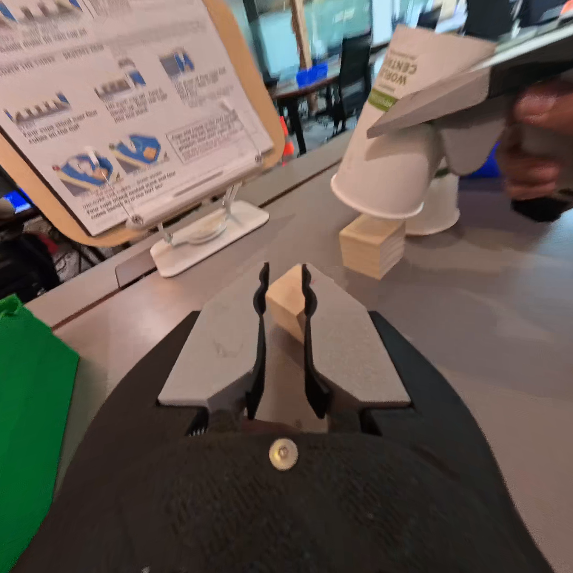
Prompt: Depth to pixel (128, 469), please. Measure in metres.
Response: That's 0.050 metres.

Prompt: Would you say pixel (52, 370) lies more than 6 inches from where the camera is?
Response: yes

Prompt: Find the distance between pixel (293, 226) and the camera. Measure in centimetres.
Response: It's about 41.4 centimetres away.

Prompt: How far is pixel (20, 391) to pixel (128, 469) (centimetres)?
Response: It's about 26.5 centimetres.

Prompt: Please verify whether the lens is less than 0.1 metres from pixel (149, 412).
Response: yes

